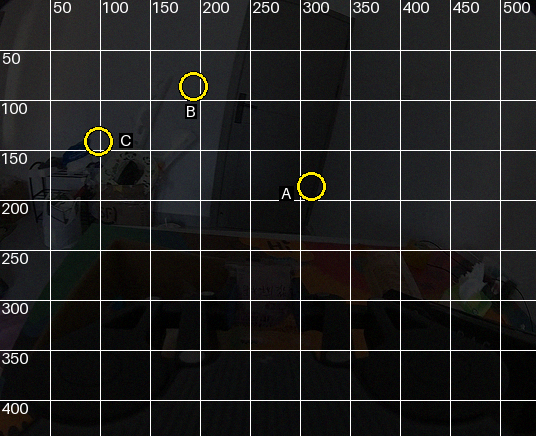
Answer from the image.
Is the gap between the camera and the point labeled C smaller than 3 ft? No
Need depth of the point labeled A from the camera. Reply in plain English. Looks like 6.9 ft.
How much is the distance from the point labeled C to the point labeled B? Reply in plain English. About 2.8 ft.
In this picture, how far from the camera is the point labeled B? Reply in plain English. Maybe 5.0 ft.
